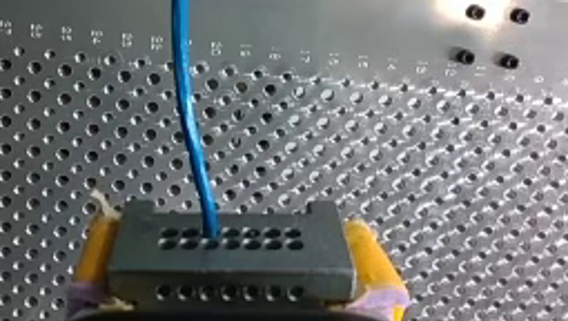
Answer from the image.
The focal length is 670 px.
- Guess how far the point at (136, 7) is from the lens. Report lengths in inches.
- 16.9 inches
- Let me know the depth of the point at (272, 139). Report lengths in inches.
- 18.4 inches
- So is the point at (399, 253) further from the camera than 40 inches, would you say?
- no
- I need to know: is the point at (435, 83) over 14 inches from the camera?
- yes
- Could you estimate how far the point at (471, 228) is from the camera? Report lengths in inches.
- 19.9 inches
